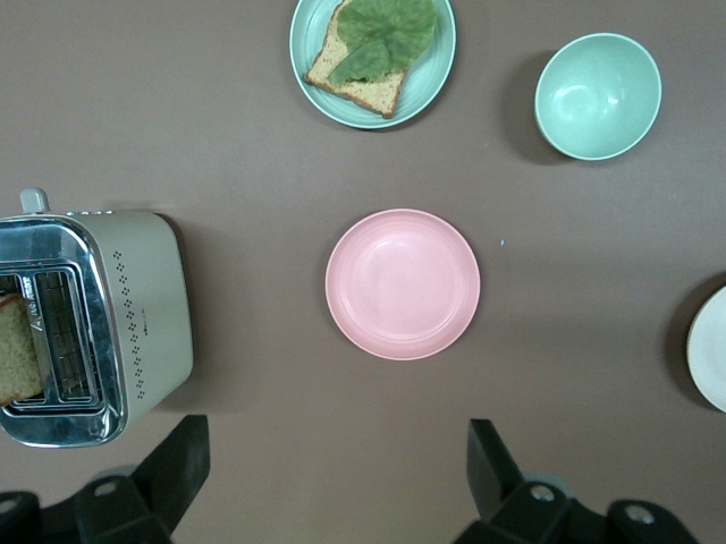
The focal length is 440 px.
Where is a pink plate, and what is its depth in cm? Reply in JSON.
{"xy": [402, 283], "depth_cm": 59.1}
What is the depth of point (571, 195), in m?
0.56
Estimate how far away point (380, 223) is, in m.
0.58
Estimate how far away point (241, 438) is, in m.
0.65
